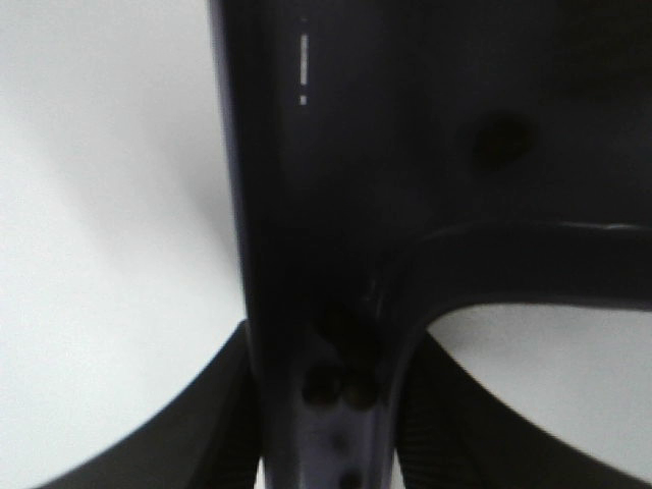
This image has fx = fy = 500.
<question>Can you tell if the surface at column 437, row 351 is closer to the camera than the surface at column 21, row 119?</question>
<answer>Yes</answer>
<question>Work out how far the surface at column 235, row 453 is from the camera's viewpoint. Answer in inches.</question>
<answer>4 inches</answer>
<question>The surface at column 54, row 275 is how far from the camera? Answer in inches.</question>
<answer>6 inches</answer>
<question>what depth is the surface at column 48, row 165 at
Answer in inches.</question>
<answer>5 inches</answer>
